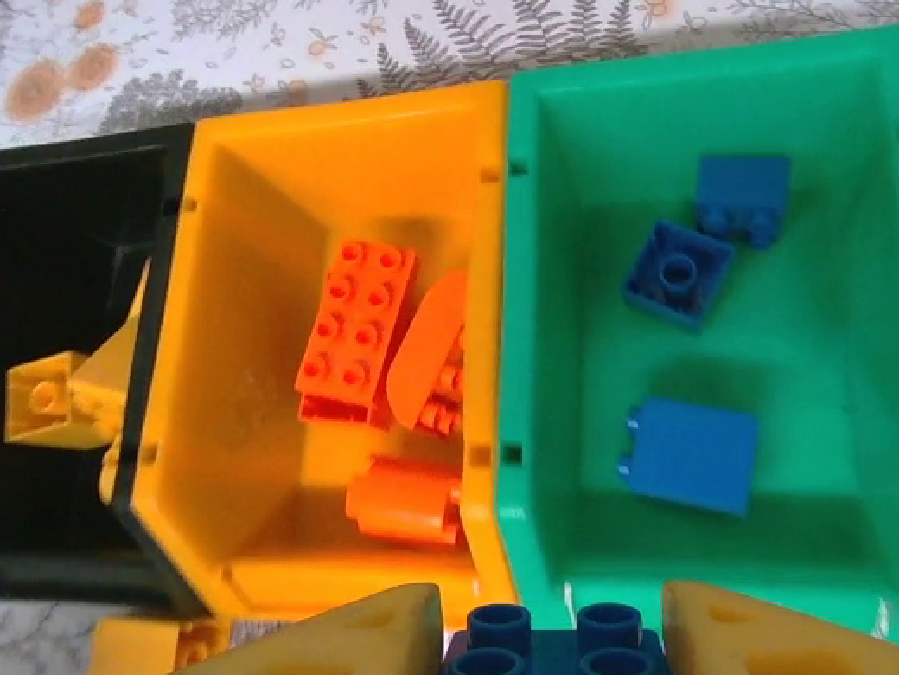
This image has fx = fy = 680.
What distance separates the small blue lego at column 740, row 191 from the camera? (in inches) 9.3 inches.
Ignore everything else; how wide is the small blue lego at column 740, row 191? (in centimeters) 3.1 centimeters.
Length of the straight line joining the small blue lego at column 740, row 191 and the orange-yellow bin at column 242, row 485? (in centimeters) 21.1 centimeters.
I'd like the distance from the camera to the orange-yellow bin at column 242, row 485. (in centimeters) 25.1 centimeters.
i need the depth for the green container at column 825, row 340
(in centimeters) 24.9 centimeters.
